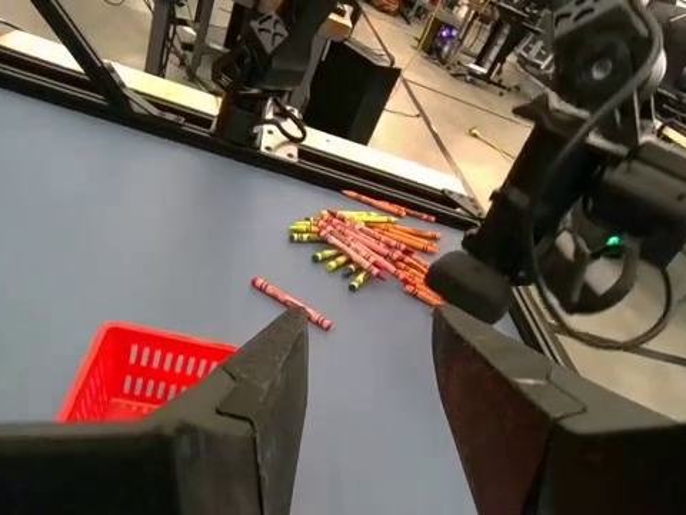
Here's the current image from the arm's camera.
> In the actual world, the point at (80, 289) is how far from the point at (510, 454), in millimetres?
360 mm
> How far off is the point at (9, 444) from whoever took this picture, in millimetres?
34 mm
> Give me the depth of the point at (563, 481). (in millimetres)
57 mm
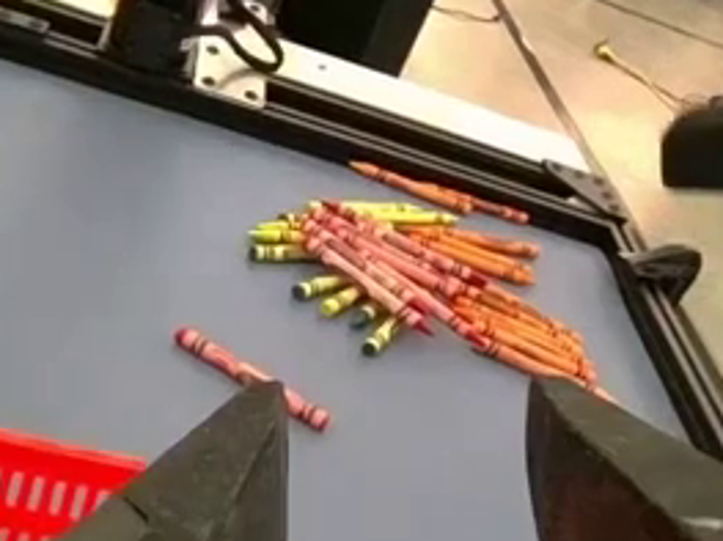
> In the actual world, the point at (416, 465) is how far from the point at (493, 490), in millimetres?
40 mm
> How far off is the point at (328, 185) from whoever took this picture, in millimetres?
603 mm
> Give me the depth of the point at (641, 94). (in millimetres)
4019 mm
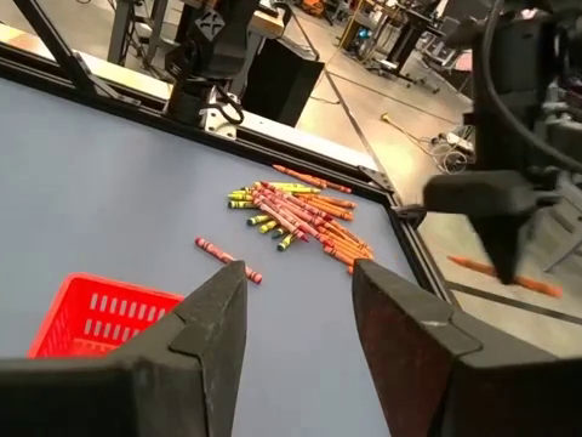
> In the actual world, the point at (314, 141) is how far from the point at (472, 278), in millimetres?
2039 mm
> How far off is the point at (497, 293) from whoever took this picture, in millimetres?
2442 mm
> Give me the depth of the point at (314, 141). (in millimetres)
774 mm
